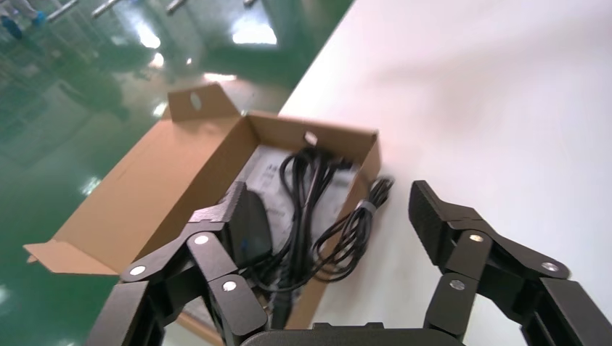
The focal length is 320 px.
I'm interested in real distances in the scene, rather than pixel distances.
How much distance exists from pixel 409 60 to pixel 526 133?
0.20 meters

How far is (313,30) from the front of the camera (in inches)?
87.25

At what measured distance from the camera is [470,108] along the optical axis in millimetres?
376

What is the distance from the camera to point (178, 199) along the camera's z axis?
353 mm

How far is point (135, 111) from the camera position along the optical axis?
2.16 m

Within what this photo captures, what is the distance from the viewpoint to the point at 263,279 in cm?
30.0

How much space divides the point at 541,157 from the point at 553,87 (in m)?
0.11

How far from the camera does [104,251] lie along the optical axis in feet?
1.16

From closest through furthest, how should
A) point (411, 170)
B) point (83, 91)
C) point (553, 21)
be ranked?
point (411, 170) < point (553, 21) < point (83, 91)

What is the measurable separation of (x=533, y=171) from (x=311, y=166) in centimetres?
22.7

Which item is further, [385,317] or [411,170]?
[411,170]

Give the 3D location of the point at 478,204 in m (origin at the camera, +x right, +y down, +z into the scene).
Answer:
(0.165, 0.031, 0.300)

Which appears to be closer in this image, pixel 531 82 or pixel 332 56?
pixel 531 82

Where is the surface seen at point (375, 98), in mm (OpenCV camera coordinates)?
(96, -103, 438)

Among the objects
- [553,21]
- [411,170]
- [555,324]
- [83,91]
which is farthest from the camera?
[83,91]

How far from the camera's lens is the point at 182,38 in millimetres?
2790

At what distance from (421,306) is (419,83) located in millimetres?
295

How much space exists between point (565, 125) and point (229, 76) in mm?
2106

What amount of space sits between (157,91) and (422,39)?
2197 mm

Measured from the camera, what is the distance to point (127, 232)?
0.36m

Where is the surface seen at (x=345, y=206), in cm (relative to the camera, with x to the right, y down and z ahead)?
(3.7, 3.1, 29.6)

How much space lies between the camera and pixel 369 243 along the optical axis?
1.017ft

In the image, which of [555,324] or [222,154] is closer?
[555,324]
